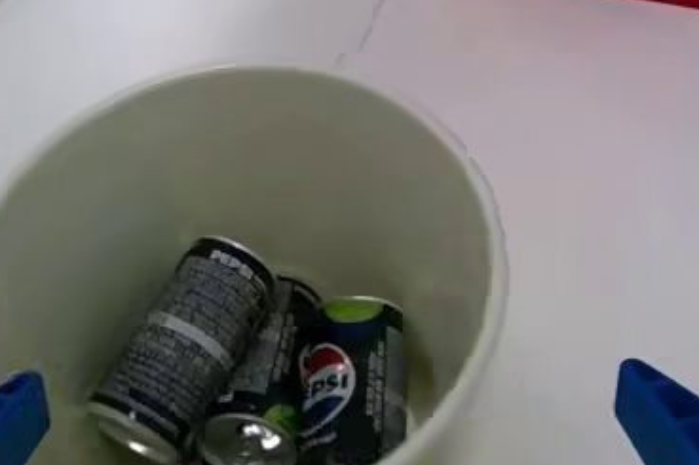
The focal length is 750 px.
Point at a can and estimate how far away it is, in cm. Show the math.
Pixel: (213, 302)
Opposite edges: (123, 445), (250, 251)
Span in pixels = sqrt((250 - 123)^2 + (445 - 251)^2) = 232 px
True span ≈ 11.0 cm
Depth = focal length * true span / span in pixels = 750 * 11.0 / 232 = 35.6 cm
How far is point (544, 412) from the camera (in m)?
0.460
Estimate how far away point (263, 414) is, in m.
0.349
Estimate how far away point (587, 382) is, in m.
0.470
